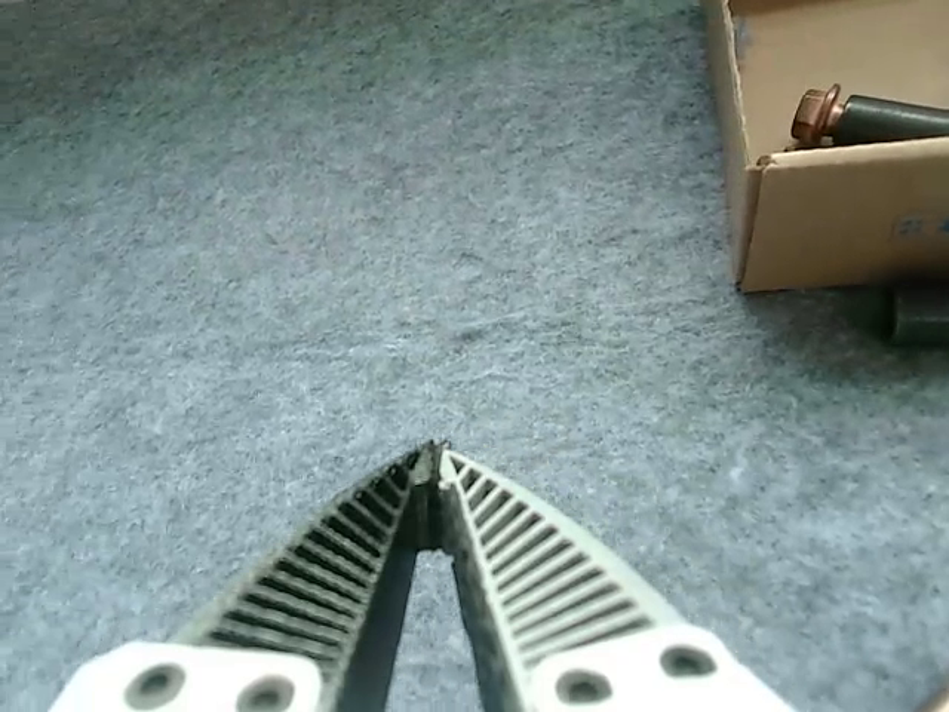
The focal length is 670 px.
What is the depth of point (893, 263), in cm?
18.1
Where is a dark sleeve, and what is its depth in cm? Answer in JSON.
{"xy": [920, 313], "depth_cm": 16.8}
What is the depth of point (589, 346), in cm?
20.5
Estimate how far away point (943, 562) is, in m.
0.15
